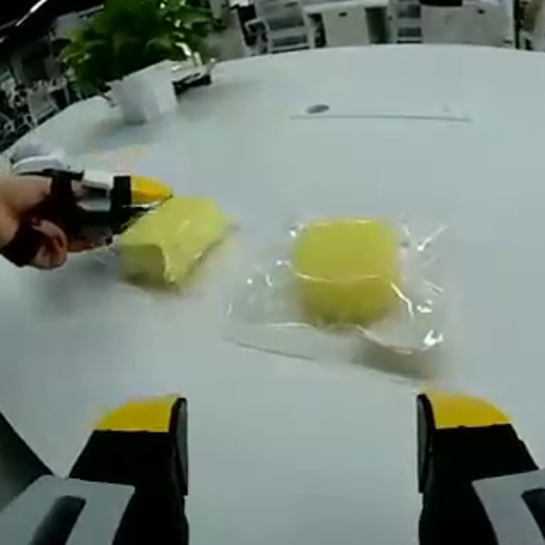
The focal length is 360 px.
quick q: the square yellow silicone block located at (x=168, y=240) or the green plant, which is smaller in real life?
(A) the green plant
(B) the square yellow silicone block

(B)

If the green plant stays put, does the square yellow silicone block located at (x=168, y=240) need a nudge closer to the camera or farther from the camera to meet it?
(A) closer
(B) farther

(B)

The square yellow silicone block located at (x=168, y=240) is fixed in place; which horizontal direction should the round yellow silicone block located at (x=342, y=257) be shifted to reach it?
(A) right
(B) left

(B)

Estimate the width of the round yellow silicone block located at (x=342, y=257): is it above 3 cm?
(A) Yes
(B) No

(A)

Direction check: does moving the green plant to the round yellow silicone block located at (x=342, y=257) mean going left or right in the image?
(A) right
(B) left

(A)

With respect to the round yellow silicone block located at (x=342, y=257), where is the white pot located at (x=146, y=98) in depth from the camera: farther or closer?
(A) farther
(B) closer

(A)

